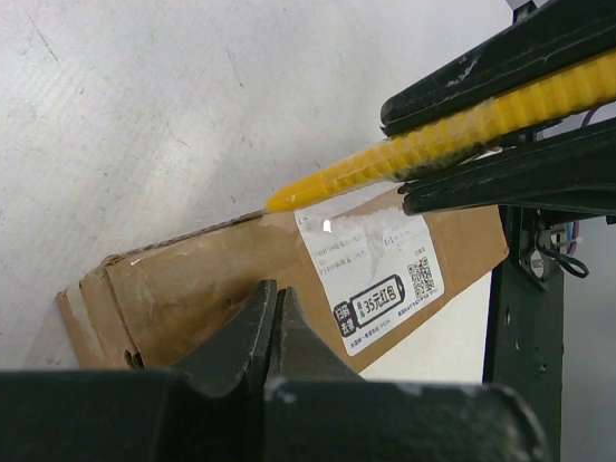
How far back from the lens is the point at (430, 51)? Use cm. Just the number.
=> 41
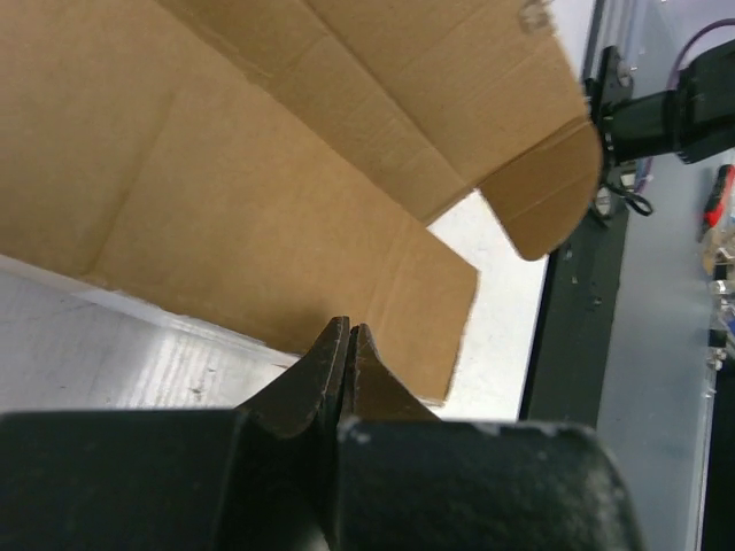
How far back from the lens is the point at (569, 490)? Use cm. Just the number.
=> 3
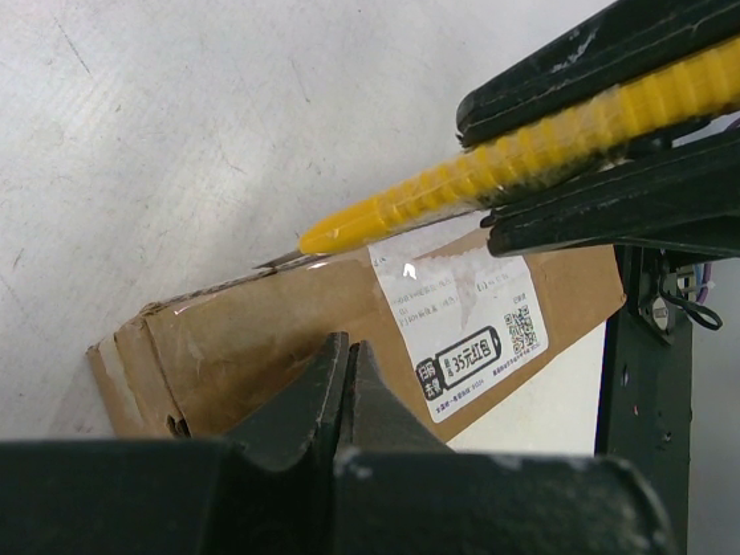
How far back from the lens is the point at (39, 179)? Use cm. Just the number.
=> 18
